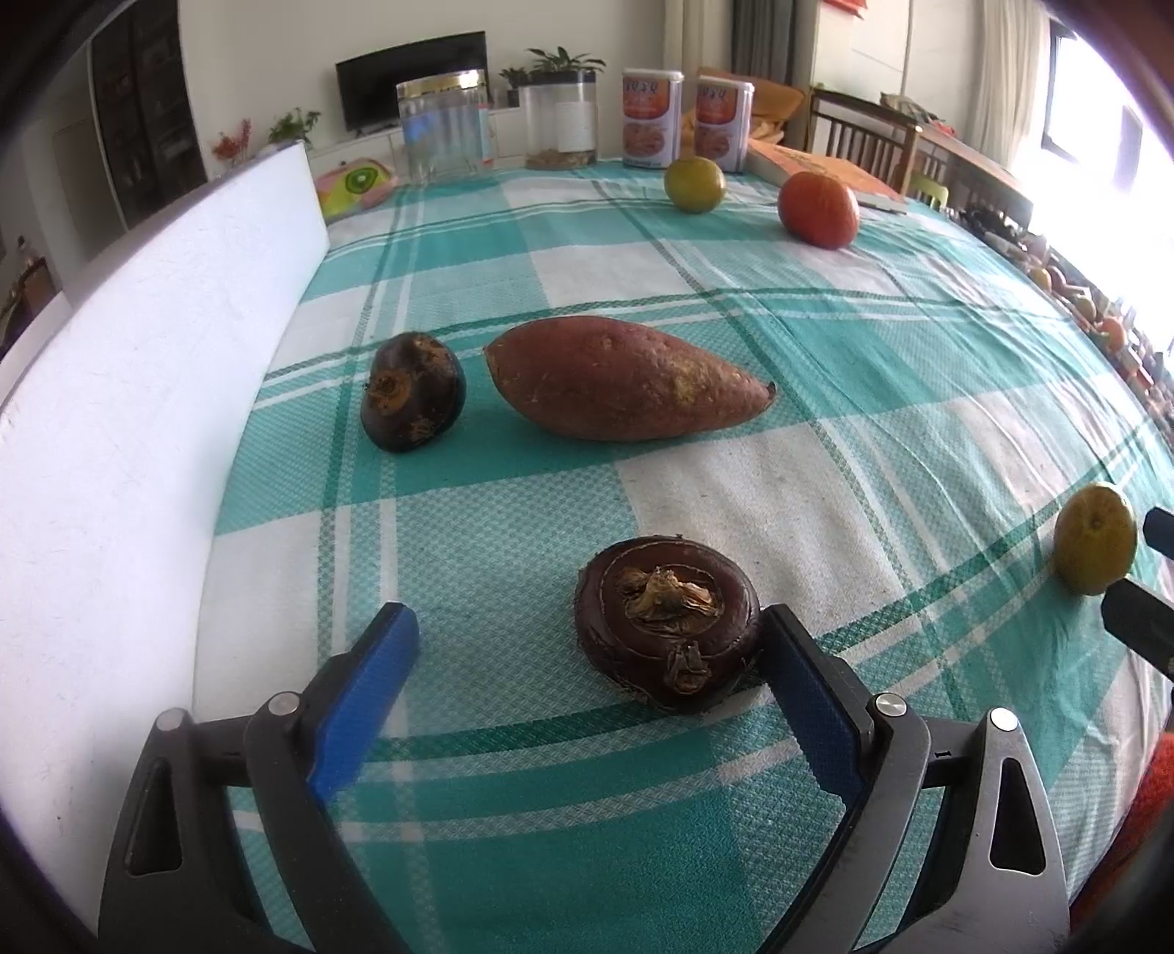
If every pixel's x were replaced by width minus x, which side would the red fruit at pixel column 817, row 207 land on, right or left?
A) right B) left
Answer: B
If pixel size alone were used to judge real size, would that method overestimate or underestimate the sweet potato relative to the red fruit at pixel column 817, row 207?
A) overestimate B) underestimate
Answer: A
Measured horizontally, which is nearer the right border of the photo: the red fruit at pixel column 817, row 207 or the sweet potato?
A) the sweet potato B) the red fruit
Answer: B
